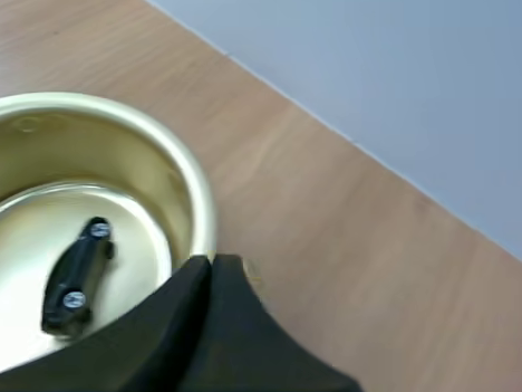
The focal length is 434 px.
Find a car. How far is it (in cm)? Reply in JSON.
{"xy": [79, 275], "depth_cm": 23.2}
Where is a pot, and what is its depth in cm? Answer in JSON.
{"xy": [183, 178], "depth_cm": 22.1}
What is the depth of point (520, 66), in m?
0.24
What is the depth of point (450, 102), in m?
0.28
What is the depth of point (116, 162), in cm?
25.7
